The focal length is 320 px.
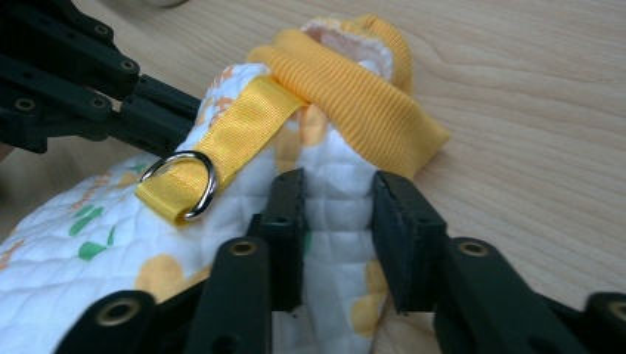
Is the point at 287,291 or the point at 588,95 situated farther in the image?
the point at 588,95

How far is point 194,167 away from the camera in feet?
0.286

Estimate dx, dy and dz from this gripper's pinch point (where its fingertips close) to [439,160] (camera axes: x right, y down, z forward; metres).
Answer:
(0.045, -0.014, 0.023)

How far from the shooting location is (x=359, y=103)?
0.373 ft

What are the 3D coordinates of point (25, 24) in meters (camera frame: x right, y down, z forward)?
(-0.112, -0.059, 0.125)

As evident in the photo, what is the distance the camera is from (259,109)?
0.110 m

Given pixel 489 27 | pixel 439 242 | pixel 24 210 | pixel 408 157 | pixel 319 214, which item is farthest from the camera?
pixel 24 210

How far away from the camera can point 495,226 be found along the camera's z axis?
116 mm

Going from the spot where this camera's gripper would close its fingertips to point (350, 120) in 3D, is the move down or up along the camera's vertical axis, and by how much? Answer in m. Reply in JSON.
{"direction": "up", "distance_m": 0.024}

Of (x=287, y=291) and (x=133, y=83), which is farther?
(x=133, y=83)

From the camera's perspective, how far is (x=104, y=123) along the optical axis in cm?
12.9

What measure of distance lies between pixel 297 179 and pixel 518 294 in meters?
0.057

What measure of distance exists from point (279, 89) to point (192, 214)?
54 millimetres

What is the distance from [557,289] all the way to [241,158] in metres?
0.108

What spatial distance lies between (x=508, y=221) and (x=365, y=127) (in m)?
0.067

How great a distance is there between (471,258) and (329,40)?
10.1 centimetres

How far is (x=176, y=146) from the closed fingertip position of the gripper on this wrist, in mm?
78

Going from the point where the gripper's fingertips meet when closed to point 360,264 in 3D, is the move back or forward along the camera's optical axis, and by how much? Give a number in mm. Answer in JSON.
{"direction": "back", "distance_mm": 20}

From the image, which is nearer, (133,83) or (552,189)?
(552,189)

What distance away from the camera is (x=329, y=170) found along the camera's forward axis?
0.312 ft

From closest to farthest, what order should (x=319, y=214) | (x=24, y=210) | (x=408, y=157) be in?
(x=319, y=214), (x=408, y=157), (x=24, y=210)

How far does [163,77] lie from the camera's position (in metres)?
0.229

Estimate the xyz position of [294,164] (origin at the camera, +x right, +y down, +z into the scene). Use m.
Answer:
(-0.005, -0.004, 0.096)

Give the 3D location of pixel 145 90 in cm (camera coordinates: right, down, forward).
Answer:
(-7.5, -3.8, 14.3)

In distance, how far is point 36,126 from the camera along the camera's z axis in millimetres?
112

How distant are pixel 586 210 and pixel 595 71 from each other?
0.067 metres

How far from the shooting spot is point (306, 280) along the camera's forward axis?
8.8 cm
